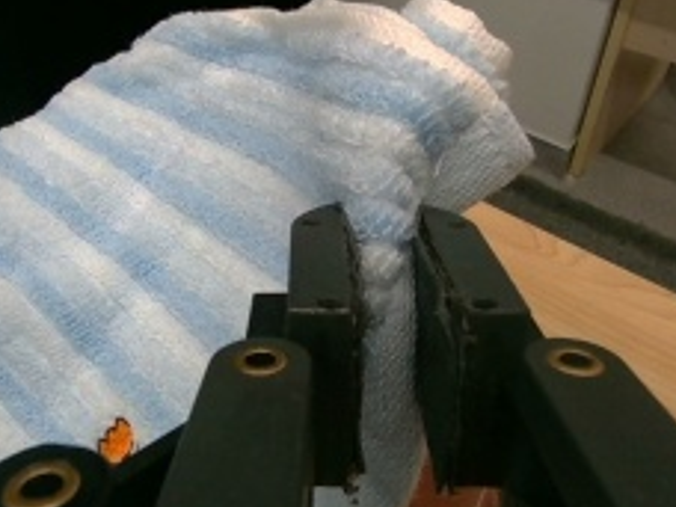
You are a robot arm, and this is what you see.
d(the surface at 194,126, the surface at 214,188): 2.5 centimeters
the surface at 404,452 distance from the surface at 191,247: 6.3 centimeters
range to the surface at 404,452: 9.8 centimeters
straight-line distance the surface at 633,140 to the surface at 481,398: 167.0 centimeters
